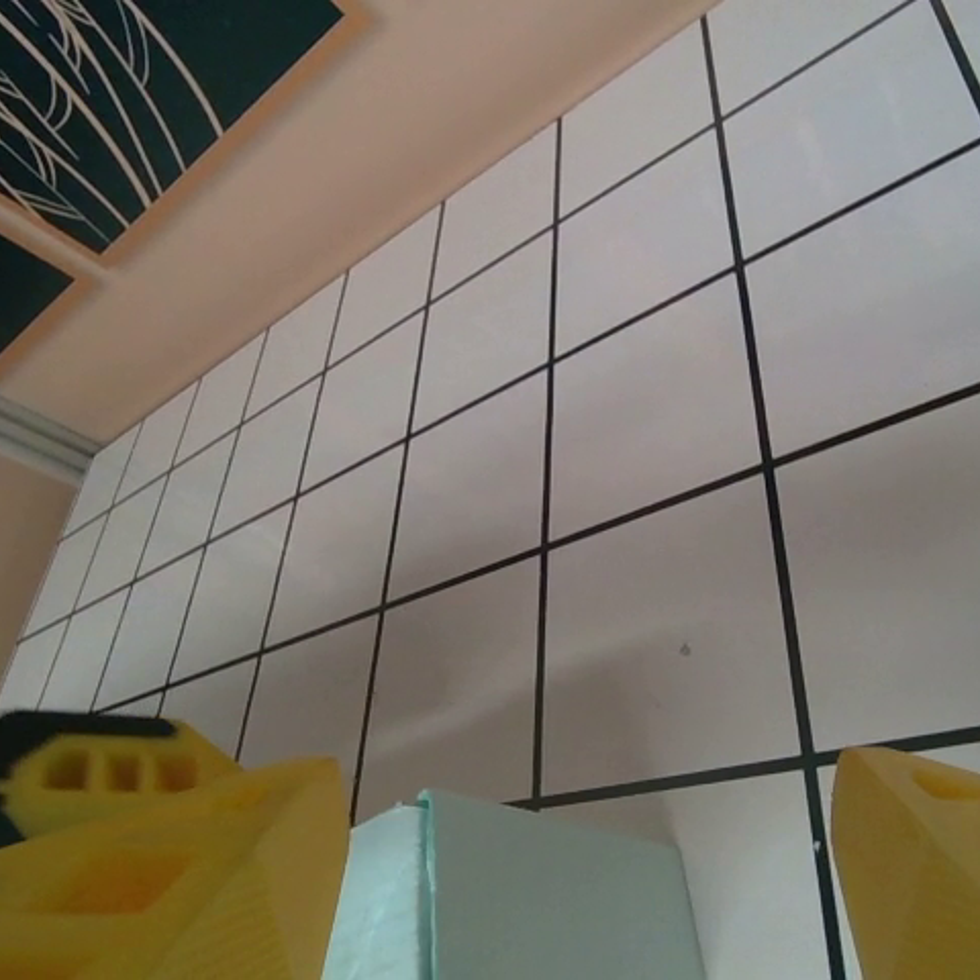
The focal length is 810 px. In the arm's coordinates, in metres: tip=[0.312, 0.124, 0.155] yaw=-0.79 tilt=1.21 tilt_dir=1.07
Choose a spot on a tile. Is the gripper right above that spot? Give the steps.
Tile: pixel (666, 648)
Where the gripper would land: (972, 938)
Offset right in the picture ≈ -0.071 m
Offset up in the picture ≈ 0.094 m
Picture right, in the arm's axes = (cos(yaw), sin(yaw)) = (cos(-0.79), sin(-0.79)) = (0.704, -0.710)
Picture up, in the arm's axes = (-sin(yaw), cos(yaw)) = (0.710, 0.704)
Move = offset right × picture right + offset up × picture up = -0.071 × (0.704, -0.710) + 0.094 × (0.710, 0.704) = (0.017, 0.117) m
Target = tip + move = (0.312, 0.124) + (0.017, 0.117) = (0.329, 0.241) m
Distance to move = √(0.017² + 0.117²) = 0.118 m
Lined up (within 0.02 m)? 0.118 ≥ 0.02, so no
